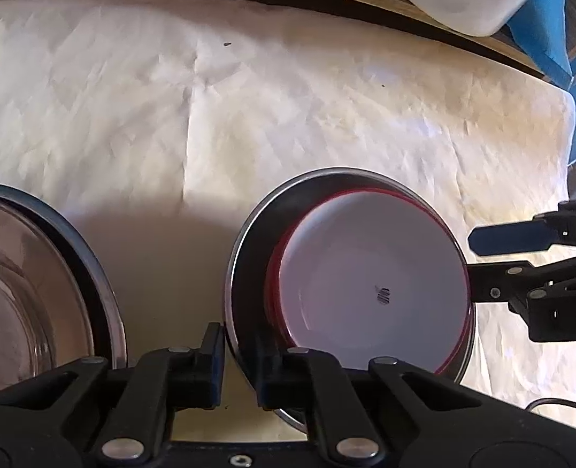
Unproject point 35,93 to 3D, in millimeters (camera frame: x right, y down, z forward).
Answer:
(-155, -89, 202)

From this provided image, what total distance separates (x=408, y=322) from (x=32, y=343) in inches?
6.63

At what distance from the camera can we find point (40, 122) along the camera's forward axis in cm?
19.8

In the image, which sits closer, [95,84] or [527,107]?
[95,84]

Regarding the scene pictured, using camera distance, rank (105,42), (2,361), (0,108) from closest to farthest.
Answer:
(2,361), (0,108), (105,42)

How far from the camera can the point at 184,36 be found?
0.803 feet

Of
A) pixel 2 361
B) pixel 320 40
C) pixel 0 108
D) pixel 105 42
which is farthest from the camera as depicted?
pixel 320 40

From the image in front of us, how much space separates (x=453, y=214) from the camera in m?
0.263

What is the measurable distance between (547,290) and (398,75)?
213 millimetres

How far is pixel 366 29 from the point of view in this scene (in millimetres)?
279

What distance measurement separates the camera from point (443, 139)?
0.288m

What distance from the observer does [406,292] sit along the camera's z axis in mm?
159

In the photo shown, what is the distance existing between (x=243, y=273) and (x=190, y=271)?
5.4 cm

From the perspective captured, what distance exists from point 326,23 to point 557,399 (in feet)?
1.110

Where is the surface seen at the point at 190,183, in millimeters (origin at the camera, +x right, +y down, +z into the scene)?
(-53, -28, 212)

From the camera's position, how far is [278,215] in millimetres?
164

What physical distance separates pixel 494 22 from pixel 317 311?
0.243 meters

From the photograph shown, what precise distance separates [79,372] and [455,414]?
0.083 meters

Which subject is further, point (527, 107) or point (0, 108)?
point (527, 107)

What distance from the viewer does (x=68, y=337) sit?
0.150 m

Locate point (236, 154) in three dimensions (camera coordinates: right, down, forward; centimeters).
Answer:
(-3.0, -4.6, 22.8)

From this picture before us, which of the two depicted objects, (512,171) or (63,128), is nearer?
(63,128)

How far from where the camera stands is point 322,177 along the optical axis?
0.174 m
